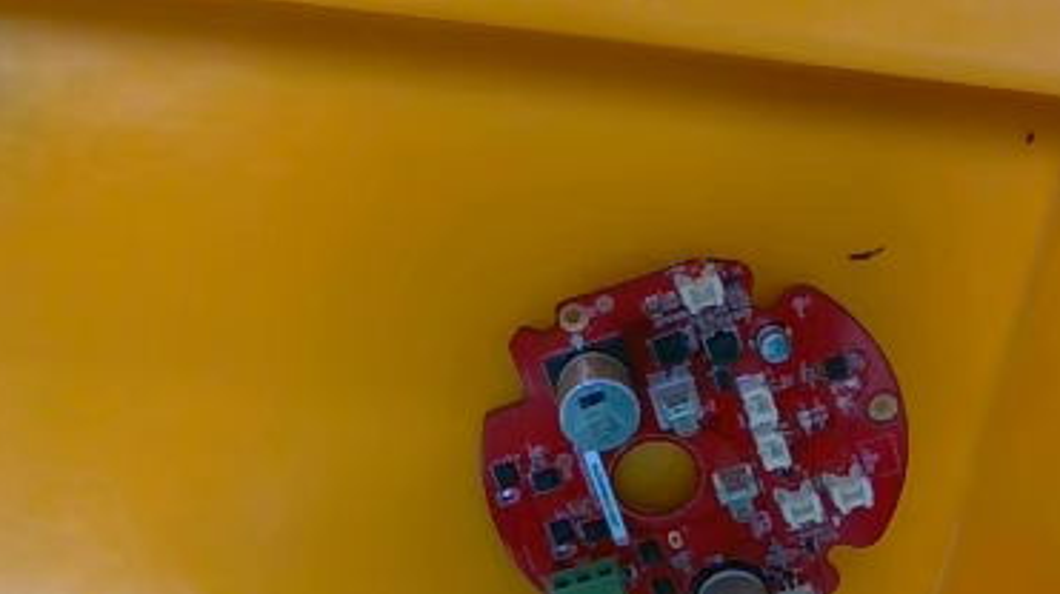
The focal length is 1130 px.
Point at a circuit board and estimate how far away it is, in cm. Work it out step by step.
Position in the image: (790, 432)
Edge pixels: (487, 486), (904, 416)
Apparent size = √((904 - 487)² + (486 - 416)²) = 423 px
Real size ≈ 9.1 cm
Depth = focal length · real size / apparent size = 1130 · 9.1 / 423 = 24.3 cm
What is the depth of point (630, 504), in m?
0.253
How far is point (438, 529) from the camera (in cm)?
25.6
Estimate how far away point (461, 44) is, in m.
0.220
